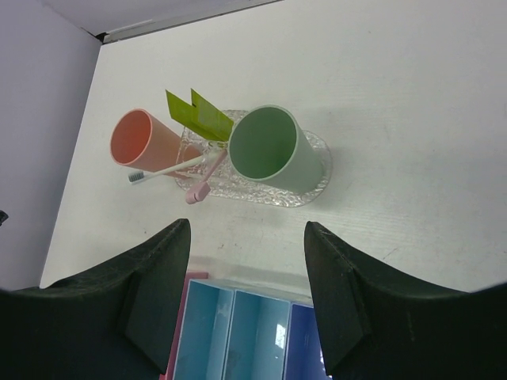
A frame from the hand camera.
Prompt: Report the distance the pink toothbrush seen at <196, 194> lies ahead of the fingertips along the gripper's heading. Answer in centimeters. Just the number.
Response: 14.9

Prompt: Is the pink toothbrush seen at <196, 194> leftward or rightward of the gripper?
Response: left

